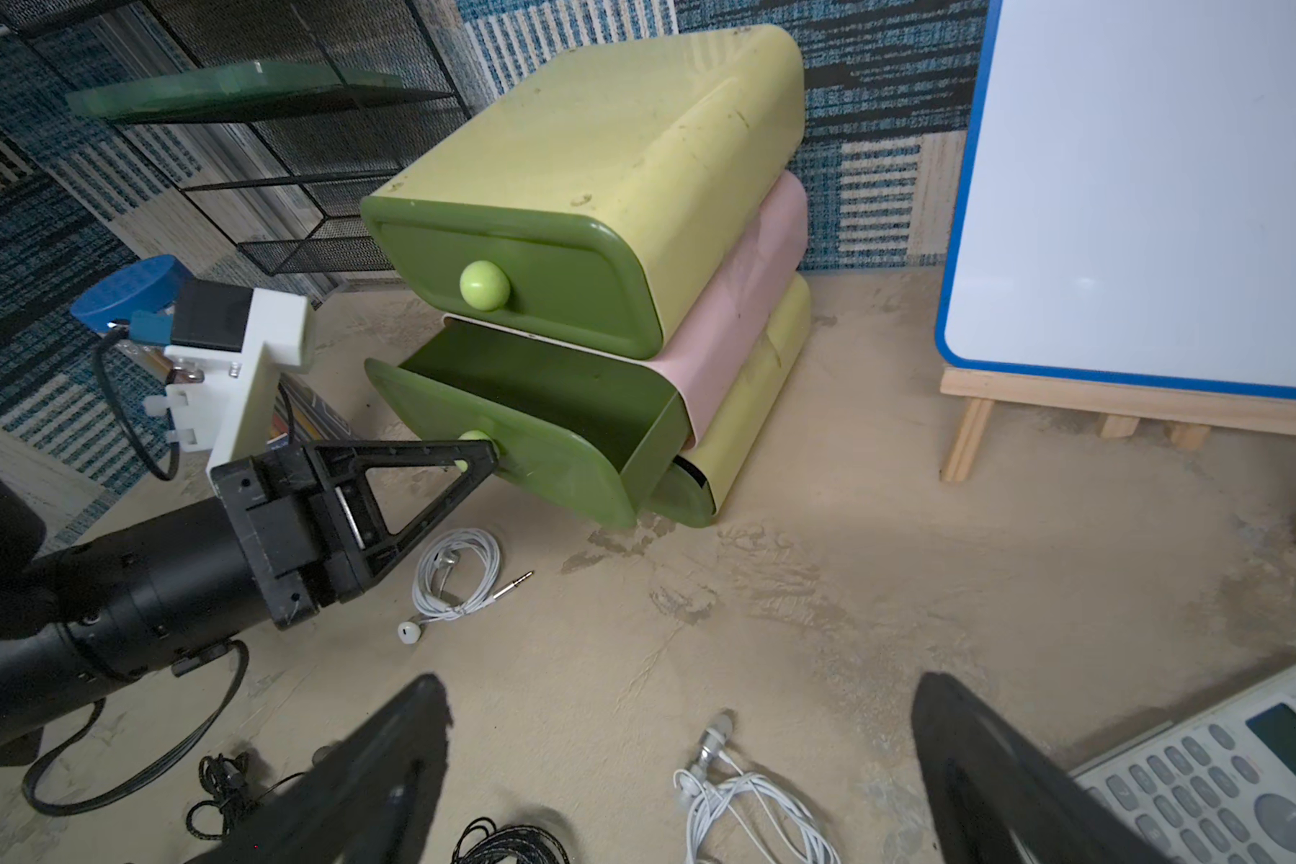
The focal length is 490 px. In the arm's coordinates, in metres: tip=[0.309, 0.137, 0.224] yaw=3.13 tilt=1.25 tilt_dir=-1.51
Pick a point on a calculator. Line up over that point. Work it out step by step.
Calculator: pixel (1258, 777)
Spot straight below the gripper: (771, 850)
Error right in the image ≈ 0.216 m
Error up in the image ≈ 0.021 m
Image right, in the arm's axes = (cos(yaw), sin(yaw)) = (cos(3.13), sin(3.13)) = (-1.000, 0.012)
Image up, in the arm's axes = (-sin(yaw), cos(yaw)) = (-0.012, -1.000)
Move = error right × image right + error up × image up = 0.216 × (-1.000, 0.012) + 0.021 × (-0.012, -1.000) = (-0.216, -0.018) m
Goal = tip + move = (0.309, 0.137) + (-0.216, -0.018) = (0.093, 0.119) m
Distance to move = √((-0.216)² + (-0.018)²) = 0.217 m
Lined up to begin with (within 0.02 m)? 0.217 ≥ 0.02, so no
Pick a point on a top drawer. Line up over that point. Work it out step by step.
Top drawer: pixel (523, 255)
Spot straight below the gripper: (771, 850)
Error right in the image ≈ -0.080 m
Error up in the image ≈ 0.187 m
Image right, in the arm's axes = (cos(yaw), sin(yaw)) = (cos(3.13), sin(3.13)) = (-1.000, 0.012)
Image up, in the arm's axes = (-sin(yaw), cos(yaw)) = (-0.012, -1.000)
Move = error right × image right + error up × image up = -0.080 × (-1.000, 0.012) + 0.187 × (-0.012, -1.000) = (0.078, -0.188) m
Goal = tip + move = (0.309, 0.137) + (0.078, -0.188) = (0.387, -0.051) m
Distance to move = √(0.078² + (-0.188)²) = 0.204 m
Lined up to begin with (within 0.02 m)? 0.204 ≥ 0.02, so no
